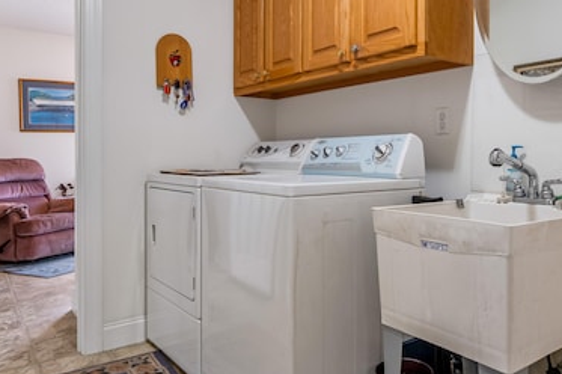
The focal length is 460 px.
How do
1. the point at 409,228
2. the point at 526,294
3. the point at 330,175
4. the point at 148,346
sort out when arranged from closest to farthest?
1. the point at 526,294
2. the point at 409,228
3. the point at 330,175
4. the point at 148,346

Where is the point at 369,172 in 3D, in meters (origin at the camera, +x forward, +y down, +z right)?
(1.87, -0.06, 0.37)

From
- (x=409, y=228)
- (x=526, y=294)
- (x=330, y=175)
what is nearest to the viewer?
(x=526, y=294)

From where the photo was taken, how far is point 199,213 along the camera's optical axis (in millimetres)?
1967

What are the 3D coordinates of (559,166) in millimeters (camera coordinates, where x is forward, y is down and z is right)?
(1457, -68, 945)

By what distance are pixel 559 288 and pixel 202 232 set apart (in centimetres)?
131

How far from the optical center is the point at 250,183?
162cm

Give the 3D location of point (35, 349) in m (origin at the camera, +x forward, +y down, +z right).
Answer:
(2.49, 0.79, -1.19)

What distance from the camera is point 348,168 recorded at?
1.99 metres

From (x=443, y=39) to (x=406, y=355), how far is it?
1.21 m

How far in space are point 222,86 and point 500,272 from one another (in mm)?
2091

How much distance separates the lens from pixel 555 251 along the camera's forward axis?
1105 millimetres

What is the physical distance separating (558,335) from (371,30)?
48.0 inches

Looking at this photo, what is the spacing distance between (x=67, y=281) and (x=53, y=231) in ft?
2.77

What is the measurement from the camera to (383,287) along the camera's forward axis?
137cm

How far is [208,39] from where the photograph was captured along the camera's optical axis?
2.68 m

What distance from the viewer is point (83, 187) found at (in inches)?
94.1

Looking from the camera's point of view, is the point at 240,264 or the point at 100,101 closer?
the point at 240,264

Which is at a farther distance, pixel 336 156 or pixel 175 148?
pixel 175 148

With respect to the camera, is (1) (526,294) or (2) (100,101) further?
(2) (100,101)

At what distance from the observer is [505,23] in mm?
1560

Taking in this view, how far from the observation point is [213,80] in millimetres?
2716

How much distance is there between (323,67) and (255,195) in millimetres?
772
